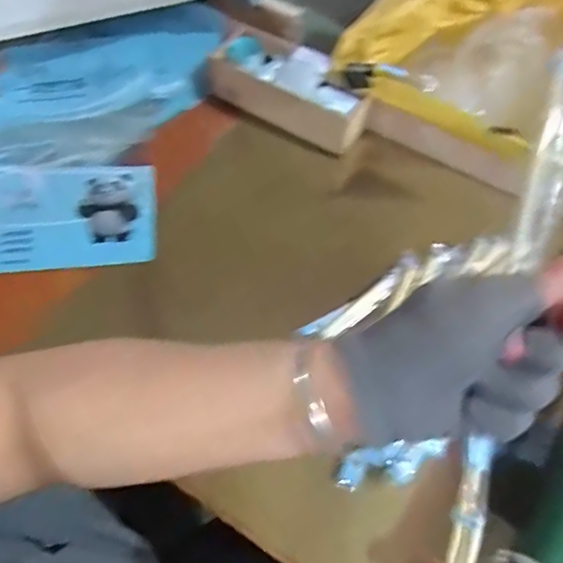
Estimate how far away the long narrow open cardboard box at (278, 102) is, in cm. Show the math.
Edges: (210, 55), (363, 130)
Actual span ≈ 22.4 cm
Span in pixels = √((363 − 210)² + (130 − 55)²) = 170 px
Focal length ≈ 510 px
Distance from the camera = focal length × actual span / span in pixels = 510 × 22.4 / 170 = 67.2 cm
